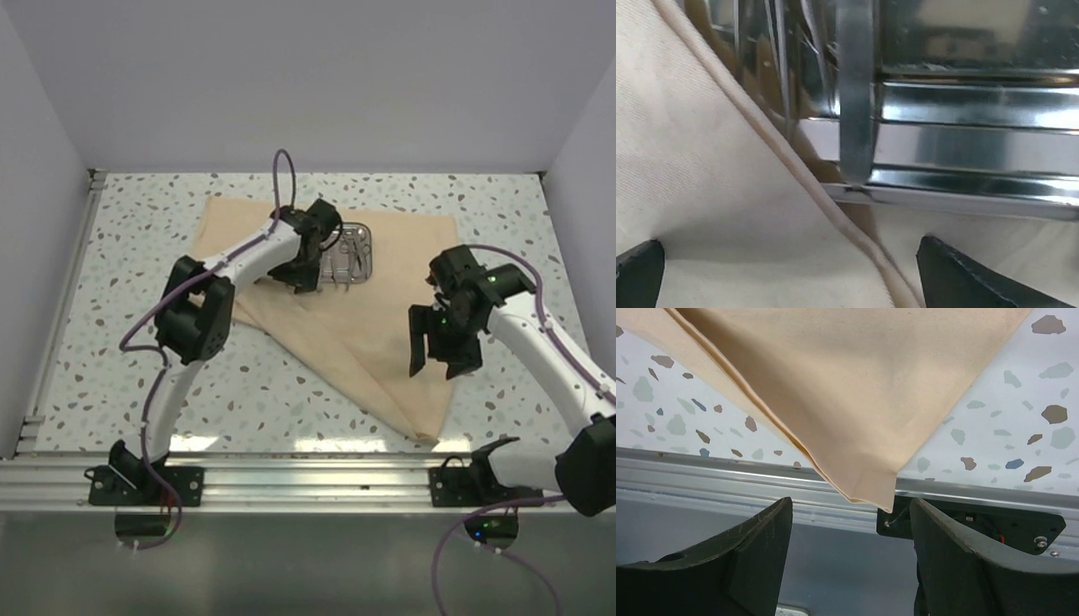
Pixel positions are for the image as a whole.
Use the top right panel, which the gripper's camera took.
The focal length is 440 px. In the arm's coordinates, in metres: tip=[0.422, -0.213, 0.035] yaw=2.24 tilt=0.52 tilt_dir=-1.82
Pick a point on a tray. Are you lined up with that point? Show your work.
Tray: pixel (990, 34)
Where the gripper would land: (794, 240)
Gap right in the picture ~ 0.052 m
Gap up in the picture ~ 0.070 m
Picture right, in the arm's axes = (cos(yaw), sin(yaw)) = (cos(2.24), sin(2.24)) = (-0.620, 0.784)
Picture up, in the arm's axes = (-sin(yaw), cos(yaw)) = (-0.784, -0.620)
Move = gap right * picture right + gap up * picture up = 0.052 * (-0.620, 0.784) + 0.070 * (-0.784, -0.620) = (-0.087, -0.003) m
New position = tip + move = (0.422, -0.213) + (-0.087, -0.003) = (0.335, -0.216) m
Length of the move = sqrt((-0.087)**2 + (-0.003)**2) = 0.087 m
Lined up (within 0.02 m)? 0.087 >= 0.02, so no
